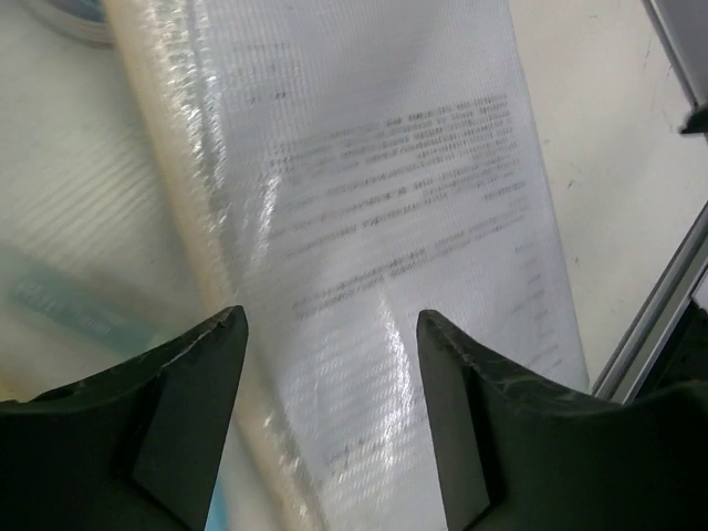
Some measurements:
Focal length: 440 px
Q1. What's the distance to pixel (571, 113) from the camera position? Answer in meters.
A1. 0.294 m

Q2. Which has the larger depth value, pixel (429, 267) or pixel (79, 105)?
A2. Pixel (429, 267)

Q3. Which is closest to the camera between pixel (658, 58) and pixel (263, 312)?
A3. Pixel (263, 312)

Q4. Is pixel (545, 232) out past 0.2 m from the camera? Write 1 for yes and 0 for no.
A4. 1

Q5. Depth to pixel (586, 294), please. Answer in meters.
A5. 0.317 m

